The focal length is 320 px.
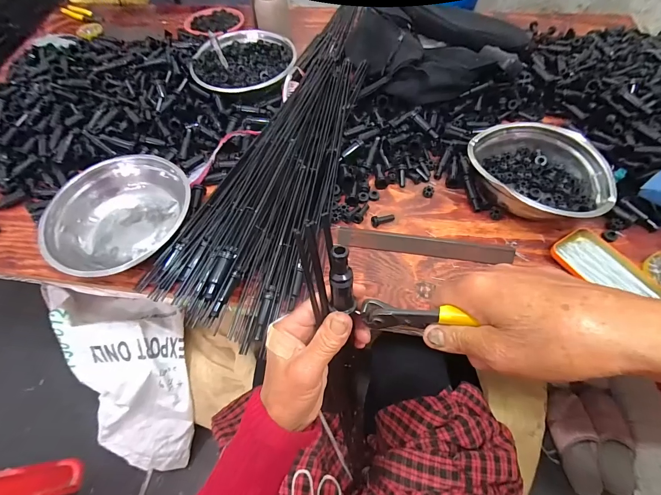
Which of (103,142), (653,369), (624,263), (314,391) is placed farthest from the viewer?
(103,142)

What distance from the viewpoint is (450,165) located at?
587 millimetres

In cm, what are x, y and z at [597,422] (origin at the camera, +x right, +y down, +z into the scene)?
(81.6, 53.7, 98.8)

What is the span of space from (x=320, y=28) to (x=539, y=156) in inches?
27.97

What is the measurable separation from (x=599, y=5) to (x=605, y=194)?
64.97 inches

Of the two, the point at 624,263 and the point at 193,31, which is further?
the point at 193,31

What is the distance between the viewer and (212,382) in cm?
86.0

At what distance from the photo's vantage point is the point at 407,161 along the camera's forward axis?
58.2 cm

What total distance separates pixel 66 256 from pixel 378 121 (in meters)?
0.585

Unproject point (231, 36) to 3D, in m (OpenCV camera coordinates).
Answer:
(-0.227, -0.484, 0.738)

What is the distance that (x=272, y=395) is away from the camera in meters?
0.266

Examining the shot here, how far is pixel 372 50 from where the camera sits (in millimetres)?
696

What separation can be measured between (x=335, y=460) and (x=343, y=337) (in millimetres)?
378

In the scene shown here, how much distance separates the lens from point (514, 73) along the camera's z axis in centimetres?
64.5

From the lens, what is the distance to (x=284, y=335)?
280 millimetres

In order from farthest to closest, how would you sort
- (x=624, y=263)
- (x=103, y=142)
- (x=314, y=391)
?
(x=103, y=142), (x=624, y=263), (x=314, y=391)

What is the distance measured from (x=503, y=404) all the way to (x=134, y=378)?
3.280ft

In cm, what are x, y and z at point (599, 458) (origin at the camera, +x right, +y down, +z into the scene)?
(80.5, 63.3, 96.8)

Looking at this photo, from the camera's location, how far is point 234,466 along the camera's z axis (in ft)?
0.892

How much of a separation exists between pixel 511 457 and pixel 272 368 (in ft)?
1.360

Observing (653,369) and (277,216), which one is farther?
(277,216)

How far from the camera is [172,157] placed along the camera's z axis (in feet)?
2.047

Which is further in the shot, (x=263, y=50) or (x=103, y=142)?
(x=263, y=50)
